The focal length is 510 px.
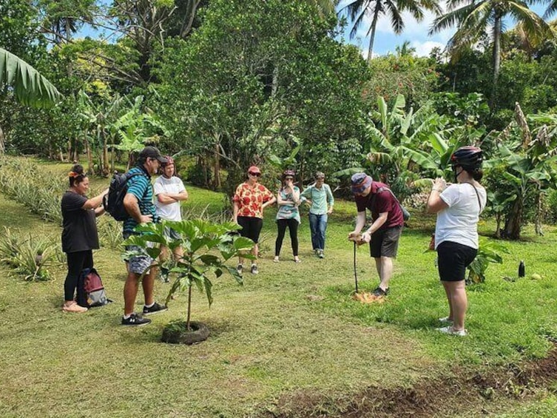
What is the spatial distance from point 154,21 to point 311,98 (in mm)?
17350

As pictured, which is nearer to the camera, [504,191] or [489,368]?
[489,368]

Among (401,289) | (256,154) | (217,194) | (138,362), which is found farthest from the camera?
(217,194)

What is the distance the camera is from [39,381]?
3706mm

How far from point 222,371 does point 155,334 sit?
105 cm

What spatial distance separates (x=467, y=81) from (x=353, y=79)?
41.1 ft

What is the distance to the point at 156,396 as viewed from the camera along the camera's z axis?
3472 millimetres

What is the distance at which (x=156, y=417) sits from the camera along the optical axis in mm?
3218

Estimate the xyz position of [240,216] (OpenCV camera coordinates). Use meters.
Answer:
(-0.57, 0.11, 7.60)

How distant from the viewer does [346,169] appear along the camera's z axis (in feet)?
46.0

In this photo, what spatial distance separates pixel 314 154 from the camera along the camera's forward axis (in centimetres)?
1545

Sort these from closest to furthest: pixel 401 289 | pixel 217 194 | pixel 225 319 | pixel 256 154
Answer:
pixel 225 319 → pixel 401 289 → pixel 256 154 → pixel 217 194

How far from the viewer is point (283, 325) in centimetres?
491

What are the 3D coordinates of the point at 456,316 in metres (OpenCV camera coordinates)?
(1.59, 0.96, 4.56)

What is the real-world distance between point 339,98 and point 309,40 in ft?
5.35

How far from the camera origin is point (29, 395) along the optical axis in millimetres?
3494

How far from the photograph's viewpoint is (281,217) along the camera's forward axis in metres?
8.67

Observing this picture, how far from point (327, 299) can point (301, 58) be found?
8105mm

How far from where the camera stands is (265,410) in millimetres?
3372

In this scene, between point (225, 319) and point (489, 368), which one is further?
point (225, 319)

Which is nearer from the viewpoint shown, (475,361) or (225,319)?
(475,361)

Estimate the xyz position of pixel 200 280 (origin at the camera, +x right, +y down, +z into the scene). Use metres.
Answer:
(-0.66, 0.60, 4.25)

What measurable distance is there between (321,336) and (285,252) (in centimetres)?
518
